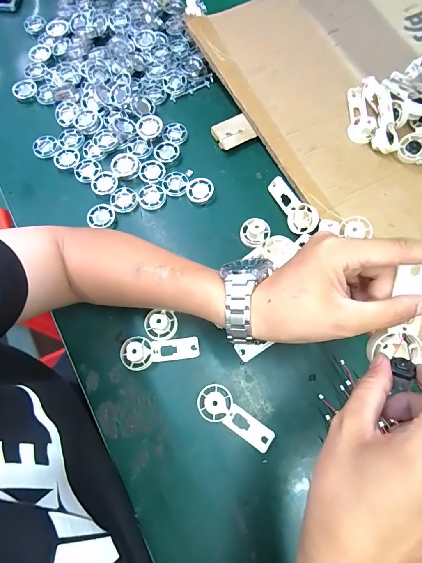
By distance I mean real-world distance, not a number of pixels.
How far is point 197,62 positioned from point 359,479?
60.3 cm

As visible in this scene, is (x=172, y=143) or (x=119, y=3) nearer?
(x=172, y=143)

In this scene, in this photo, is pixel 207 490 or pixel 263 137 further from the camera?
pixel 263 137

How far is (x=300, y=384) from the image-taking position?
377mm

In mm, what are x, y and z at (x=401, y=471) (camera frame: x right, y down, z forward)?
(101, 101, 167)

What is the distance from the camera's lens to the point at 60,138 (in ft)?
1.63

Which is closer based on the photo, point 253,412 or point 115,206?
point 253,412

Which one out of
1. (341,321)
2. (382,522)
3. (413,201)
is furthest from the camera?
(413,201)

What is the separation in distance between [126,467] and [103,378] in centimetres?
10.2

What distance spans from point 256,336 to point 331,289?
0.07 metres

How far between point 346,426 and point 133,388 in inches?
10.05

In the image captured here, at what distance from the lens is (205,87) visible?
53.6 cm

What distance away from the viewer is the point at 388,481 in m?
0.17

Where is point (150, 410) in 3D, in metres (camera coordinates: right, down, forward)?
(-0.071, 0.151, 0.370)

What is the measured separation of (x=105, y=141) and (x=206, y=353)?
35.2 centimetres

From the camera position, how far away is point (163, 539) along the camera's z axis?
0.33 m

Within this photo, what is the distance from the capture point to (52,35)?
0.57m

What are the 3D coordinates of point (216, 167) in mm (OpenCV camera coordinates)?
(8, -172, 478)

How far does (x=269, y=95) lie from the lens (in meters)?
0.49

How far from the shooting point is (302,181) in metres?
0.45

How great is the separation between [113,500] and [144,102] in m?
0.55

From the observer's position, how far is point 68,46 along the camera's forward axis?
554mm

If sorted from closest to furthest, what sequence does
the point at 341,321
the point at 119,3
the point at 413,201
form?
the point at 341,321 → the point at 413,201 → the point at 119,3
